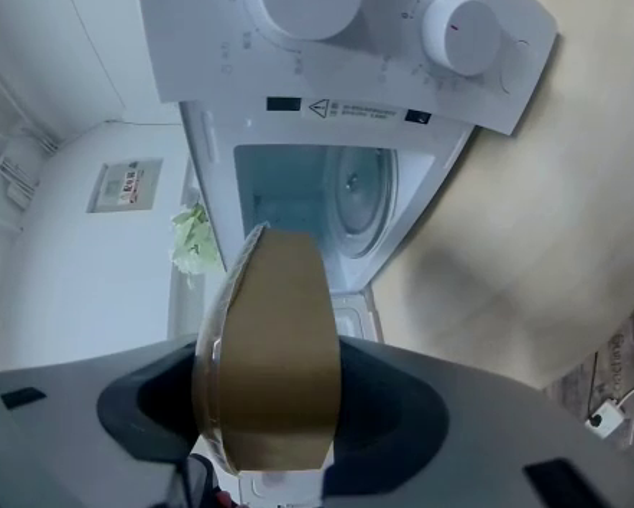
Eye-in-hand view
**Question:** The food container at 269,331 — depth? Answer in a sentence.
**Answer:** Looking through the camera, the food container at 269,331 is about 7.9 cm away.

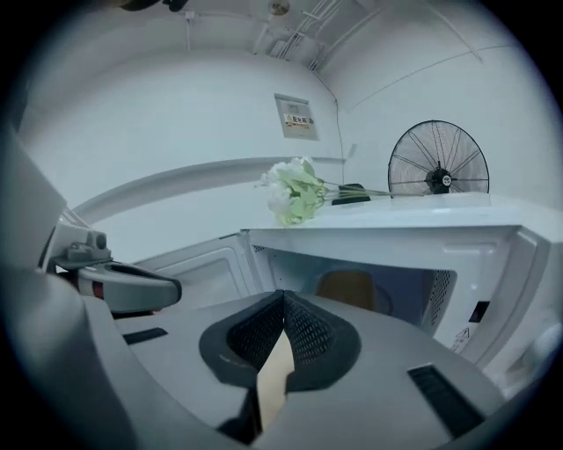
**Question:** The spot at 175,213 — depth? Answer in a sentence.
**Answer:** Looking through the camera, the spot at 175,213 is about 86.1 cm away.

